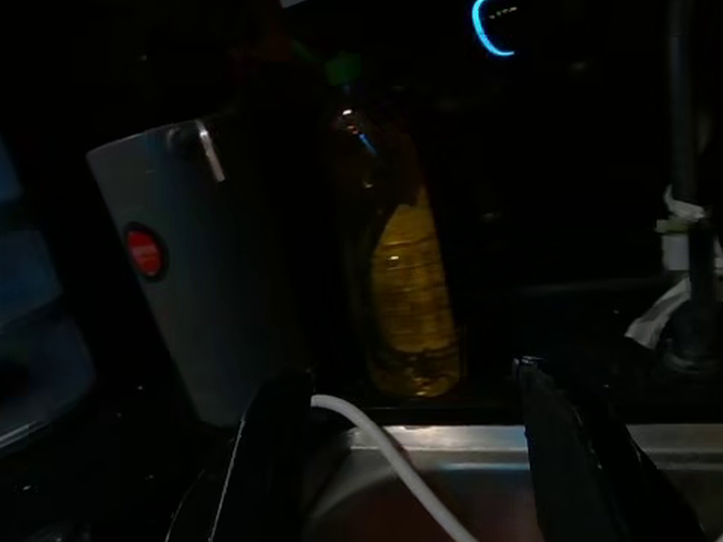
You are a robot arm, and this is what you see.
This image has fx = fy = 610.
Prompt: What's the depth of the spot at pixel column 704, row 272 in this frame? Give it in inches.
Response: 13.6 in.

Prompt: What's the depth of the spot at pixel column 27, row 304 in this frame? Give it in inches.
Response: 22.8 in.

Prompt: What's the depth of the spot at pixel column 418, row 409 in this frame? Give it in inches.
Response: 18.1 in.

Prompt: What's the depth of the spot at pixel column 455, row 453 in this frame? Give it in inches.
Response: 16.8 in.

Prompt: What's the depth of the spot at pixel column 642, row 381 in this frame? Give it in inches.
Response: 16.2 in.

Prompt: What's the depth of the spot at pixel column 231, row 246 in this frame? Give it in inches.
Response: 17.6 in.

